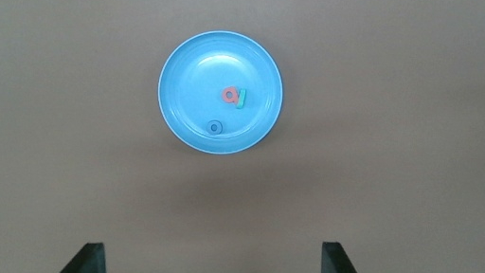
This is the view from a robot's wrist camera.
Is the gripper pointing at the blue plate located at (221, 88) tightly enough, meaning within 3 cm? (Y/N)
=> N.
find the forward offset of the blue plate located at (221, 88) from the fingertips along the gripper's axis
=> 0.445 m.
